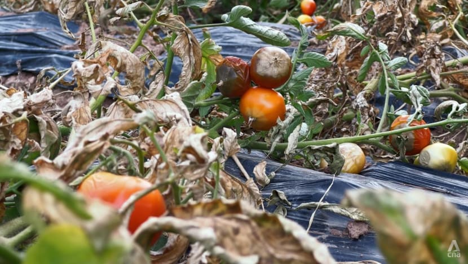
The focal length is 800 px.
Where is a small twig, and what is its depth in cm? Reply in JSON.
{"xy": [319, 203], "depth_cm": 97.7}
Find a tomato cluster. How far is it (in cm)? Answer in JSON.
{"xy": [265, 80], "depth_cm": 105.7}
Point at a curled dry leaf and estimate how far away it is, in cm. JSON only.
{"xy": [83, 149], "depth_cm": 71.6}
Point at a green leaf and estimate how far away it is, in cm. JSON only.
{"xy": [254, 27], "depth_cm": 108.4}
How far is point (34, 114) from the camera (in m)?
0.890
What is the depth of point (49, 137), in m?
0.889
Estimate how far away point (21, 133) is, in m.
0.861
